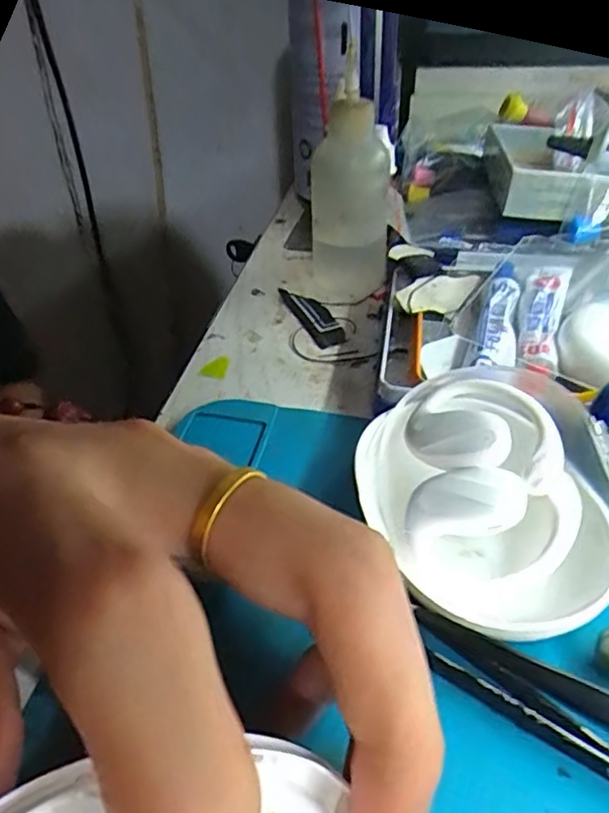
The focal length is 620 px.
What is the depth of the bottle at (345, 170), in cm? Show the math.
Edges: (351, 38), (349, 303)
Real span ≈ 12.4 cm
Apparent span = √((351 - 349)² + (303 - 38)²) = 265 px
Distance = focal length × real span / apparent span = 620 × 12.4 / 265 = 29.0 cm
